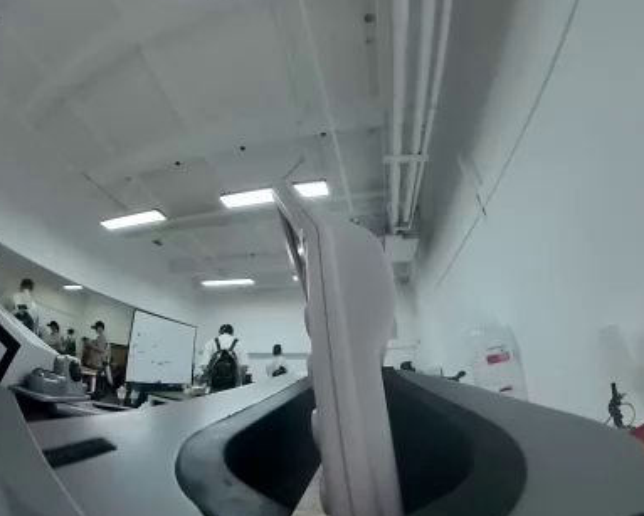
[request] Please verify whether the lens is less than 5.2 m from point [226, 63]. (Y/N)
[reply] Y
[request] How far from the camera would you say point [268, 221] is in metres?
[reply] 4.26 m
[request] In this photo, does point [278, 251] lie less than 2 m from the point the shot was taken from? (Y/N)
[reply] N
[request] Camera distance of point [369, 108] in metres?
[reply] 2.51 m
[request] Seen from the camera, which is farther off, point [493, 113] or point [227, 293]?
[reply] Point [227, 293]
